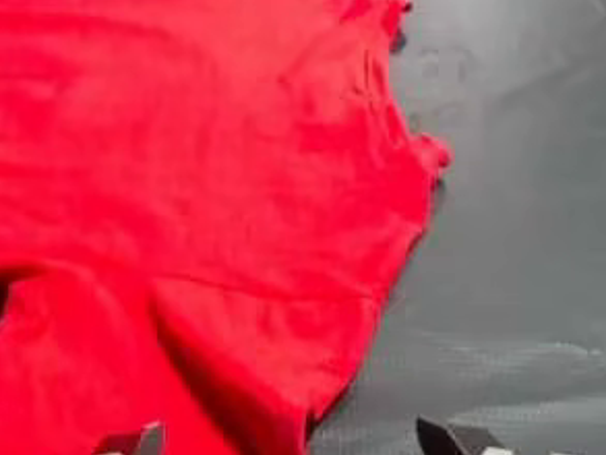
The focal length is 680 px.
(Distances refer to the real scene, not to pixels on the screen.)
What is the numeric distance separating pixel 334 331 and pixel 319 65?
8.49 inches

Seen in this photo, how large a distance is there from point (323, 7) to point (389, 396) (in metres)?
0.32

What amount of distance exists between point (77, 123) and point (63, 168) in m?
0.04

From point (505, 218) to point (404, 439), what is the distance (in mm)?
140

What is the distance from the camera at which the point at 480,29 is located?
1.628 ft

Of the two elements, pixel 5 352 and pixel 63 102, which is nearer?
pixel 5 352

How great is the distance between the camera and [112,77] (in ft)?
1.41

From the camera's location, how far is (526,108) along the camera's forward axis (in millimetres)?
418

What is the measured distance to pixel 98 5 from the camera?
0.50 meters

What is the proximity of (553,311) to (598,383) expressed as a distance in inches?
1.52

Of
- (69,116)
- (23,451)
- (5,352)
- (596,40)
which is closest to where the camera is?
(23,451)

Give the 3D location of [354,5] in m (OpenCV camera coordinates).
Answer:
(0.035, -0.155, 0.494)

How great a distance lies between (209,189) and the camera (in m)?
0.35

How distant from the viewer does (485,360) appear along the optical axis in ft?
0.91

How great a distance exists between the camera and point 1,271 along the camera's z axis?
0.30 m

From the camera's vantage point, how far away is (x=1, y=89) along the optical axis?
42.1cm

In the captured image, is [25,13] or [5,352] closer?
[5,352]

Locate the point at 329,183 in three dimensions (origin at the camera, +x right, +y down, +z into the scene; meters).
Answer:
(0.013, -0.022, 0.351)

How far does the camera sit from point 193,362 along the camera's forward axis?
10.20 inches

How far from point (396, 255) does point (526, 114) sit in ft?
0.52

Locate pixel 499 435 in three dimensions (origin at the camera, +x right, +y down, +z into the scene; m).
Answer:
(0.071, 0.075, 0.247)

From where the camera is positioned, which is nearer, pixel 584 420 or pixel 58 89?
pixel 584 420

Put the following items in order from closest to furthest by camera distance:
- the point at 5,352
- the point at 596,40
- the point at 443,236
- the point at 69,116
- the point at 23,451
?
1. the point at 23,451
2. the point at 5,352
3. the point at 443,236
4. the point at 69,116
5. the point at 596,40
